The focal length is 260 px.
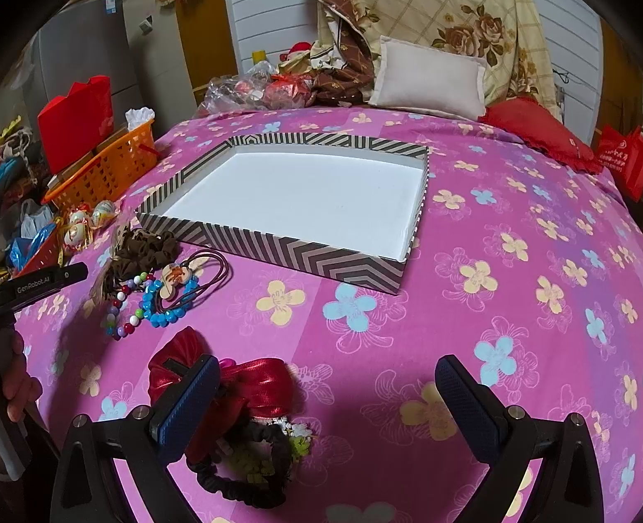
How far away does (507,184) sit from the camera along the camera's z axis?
0.984ft

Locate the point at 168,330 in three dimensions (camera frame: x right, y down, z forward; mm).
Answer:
(-130, 55, 182)

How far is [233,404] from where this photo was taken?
4.42 inches

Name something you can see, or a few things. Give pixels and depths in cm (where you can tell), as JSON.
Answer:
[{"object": "red cushion", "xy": [541, 131]}, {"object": "blue bead bracelet", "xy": [169, 316]}, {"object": "cord", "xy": [177, 276]}, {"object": "brown scrunchie", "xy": [148, 249], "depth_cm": 23.4}, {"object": "mixed-colour bead bracelet", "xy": [123, 318]}, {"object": "shallow striped box", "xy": [280, 247], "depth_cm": 19.4}]

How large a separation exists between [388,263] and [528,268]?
0.525 ft

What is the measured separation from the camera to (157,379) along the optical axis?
12.7 centimetres

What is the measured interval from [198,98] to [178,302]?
1491 millimetres

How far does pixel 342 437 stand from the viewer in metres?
0.120

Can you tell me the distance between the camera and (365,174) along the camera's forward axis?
1.031ft

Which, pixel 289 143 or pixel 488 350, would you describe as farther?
pixel 289 143

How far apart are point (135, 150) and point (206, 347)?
53.9 centimetres

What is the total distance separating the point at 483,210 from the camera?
254 millimetres

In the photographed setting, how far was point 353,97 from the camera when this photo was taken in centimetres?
76.5

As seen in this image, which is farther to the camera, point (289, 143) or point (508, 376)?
point (289, 143)

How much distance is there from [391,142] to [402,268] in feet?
0.751

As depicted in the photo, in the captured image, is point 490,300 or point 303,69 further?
point 303,69

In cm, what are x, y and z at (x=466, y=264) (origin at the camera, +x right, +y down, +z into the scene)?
(12.9, 0.0, 20.0)

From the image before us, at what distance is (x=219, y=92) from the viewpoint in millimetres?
706
